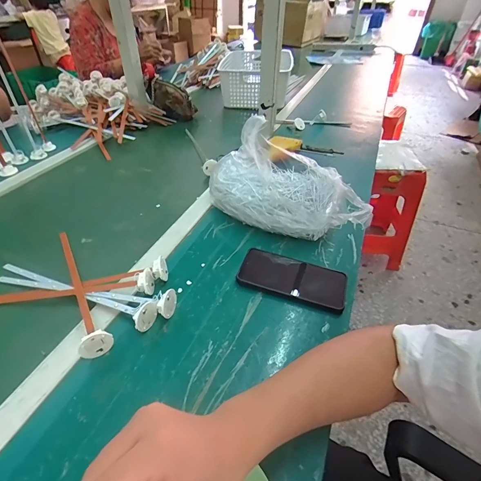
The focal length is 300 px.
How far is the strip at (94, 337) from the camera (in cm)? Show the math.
Opposite edges: (64, 232), (84, 359)
Physical size across the view ≈ 19.1 cm
Size in the image = √((84 - 64)² + (359 - 232)²) = 129 px
Distance = focal length · physical size / size in the image = 300 · 19.1 / 129 = 44.4 cm
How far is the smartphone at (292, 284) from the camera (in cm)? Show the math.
Opposite edges: (241, 263), (345, 296)
Physical size across the view ≈ 17.0 cm
Size in the image = √((345 - 241)² + (296 - 263)²) = 109 px
Distance = focal length · physical size / size in the image = 300 · 17.0 / 109 = 46.8 cm
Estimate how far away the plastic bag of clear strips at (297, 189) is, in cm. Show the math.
Opposite edges: (241, 132), (369, 225)
Physical size across the view ≈ 29.3 cm
Size in the image = √((369 - 241)² + (225 - 132)²) = 158 px
Distance = focal length · physical size / size in the image = 300 · 29.3 / 158 = 55.6 cm
